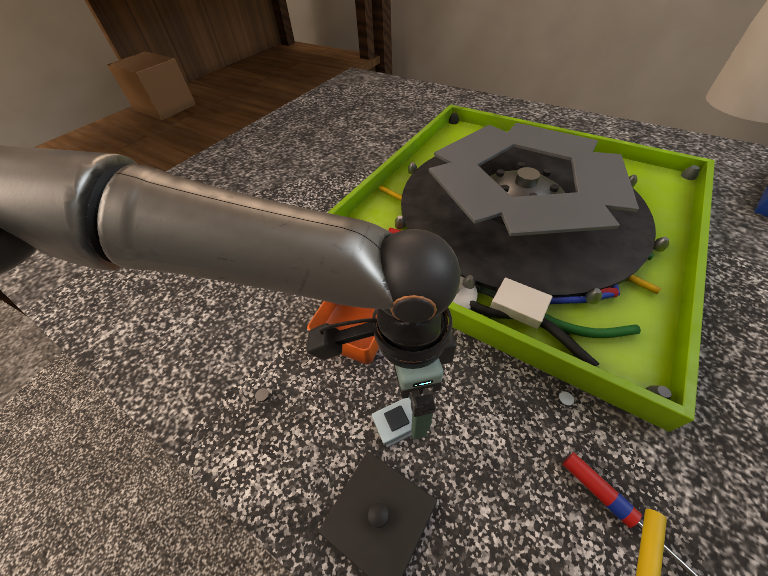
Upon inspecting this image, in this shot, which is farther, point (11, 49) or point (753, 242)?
point (11, 49)

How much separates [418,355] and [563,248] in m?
0.486

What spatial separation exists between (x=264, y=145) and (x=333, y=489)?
37.18 inches

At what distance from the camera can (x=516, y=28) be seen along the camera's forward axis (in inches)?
65.28

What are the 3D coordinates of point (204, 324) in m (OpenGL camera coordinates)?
(-0.324, -0.066, -0.600)

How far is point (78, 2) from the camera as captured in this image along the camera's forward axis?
5.183ft

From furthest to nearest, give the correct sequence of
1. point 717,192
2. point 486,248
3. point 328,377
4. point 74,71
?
1. point 74,71
2. point 717,192
3. point 486,248
4. point 328,377

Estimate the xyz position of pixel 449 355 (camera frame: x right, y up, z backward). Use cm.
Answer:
(6.4, -6.6, -32.4)

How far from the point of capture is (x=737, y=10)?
4.126 feet

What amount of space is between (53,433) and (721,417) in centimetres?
185.8

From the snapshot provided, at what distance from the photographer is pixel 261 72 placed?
177.8 cm

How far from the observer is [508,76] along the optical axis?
5.965 feet

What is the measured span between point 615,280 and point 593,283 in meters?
0.039

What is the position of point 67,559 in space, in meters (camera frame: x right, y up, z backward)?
(-0.927, -0.795, -0.973)

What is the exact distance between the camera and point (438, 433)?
0.465 m

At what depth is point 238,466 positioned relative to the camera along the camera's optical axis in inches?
17.72

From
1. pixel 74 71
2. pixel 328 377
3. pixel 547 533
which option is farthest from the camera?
pixel 74 71

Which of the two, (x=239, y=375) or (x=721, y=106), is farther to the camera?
(x=721, y=106)

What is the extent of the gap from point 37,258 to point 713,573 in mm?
1239

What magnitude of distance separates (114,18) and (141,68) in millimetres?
305

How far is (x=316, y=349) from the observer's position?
28.8 centimetres

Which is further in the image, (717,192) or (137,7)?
(137,7)

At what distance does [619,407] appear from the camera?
471 mm
